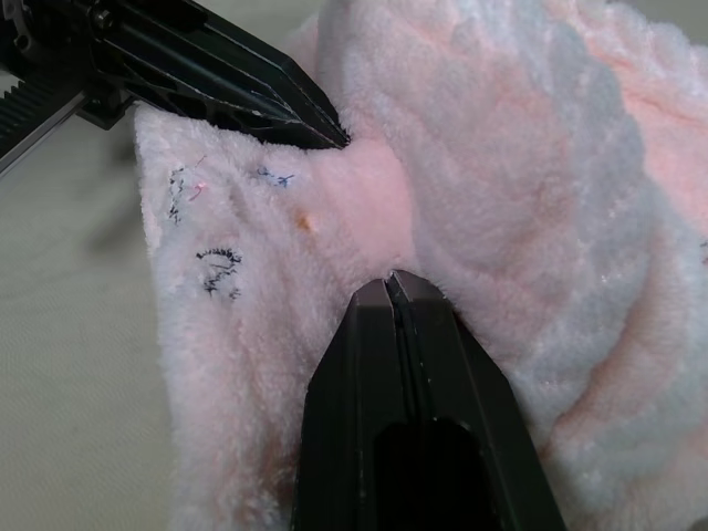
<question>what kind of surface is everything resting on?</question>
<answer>it's a plain, pale greyish-beige surface.</answer>
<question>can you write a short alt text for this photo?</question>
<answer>a black robot gripper reaches around a fluffy pale pink cloth with little stitched marks near its edge.</answer>
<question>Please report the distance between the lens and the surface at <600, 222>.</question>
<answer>6.5 cm.</answer>
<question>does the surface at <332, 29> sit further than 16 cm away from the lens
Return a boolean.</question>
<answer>False</answer>
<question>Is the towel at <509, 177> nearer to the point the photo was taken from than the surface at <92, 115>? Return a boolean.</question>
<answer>True</answer>
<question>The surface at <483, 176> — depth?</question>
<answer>7.4 cm.</answer>
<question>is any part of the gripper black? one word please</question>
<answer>yes</answer>
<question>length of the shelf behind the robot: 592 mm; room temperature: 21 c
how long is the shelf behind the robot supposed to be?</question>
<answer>592 mm</answer>
